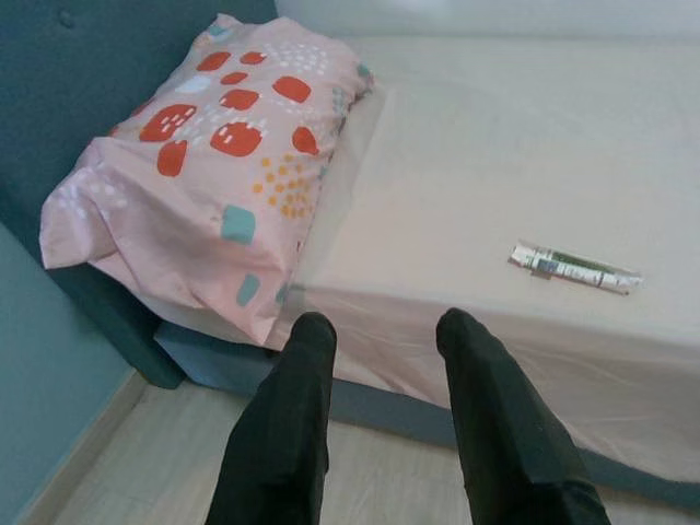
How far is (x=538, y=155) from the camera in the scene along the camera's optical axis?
71.3 centimetres

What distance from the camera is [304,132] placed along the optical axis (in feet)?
2.232

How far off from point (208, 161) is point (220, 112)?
9.9 cm

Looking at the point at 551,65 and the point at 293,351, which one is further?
the point at 551,65

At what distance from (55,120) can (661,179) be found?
0.872 metres

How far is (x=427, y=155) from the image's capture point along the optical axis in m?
0.752

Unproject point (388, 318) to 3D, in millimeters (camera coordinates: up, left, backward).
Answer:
(-73, -43, -568)

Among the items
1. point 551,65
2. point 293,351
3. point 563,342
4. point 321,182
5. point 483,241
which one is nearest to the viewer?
point 293,351

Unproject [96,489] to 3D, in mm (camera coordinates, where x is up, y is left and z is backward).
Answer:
(-442, 500, -858)

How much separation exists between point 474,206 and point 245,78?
41.4 centimetres

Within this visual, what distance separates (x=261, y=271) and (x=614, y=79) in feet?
2.526

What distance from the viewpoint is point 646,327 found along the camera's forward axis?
477 mm

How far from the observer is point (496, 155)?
0.727 meters

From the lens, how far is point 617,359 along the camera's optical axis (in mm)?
486

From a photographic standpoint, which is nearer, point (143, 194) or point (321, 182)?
point (143, 194)

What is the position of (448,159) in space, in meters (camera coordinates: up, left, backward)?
(0.169, -0.155, -0.737)

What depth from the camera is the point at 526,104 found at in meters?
0.823

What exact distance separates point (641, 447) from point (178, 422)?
2.713 ft

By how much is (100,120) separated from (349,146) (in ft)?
1.331

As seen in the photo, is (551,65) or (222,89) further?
(551,65)

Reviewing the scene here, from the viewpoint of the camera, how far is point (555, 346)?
50.4cm

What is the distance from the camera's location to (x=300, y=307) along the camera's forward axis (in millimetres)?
608

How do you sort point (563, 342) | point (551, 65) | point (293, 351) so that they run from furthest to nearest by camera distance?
1. point (551, 65)
2. point (563, 342)
3. point (293, 351)
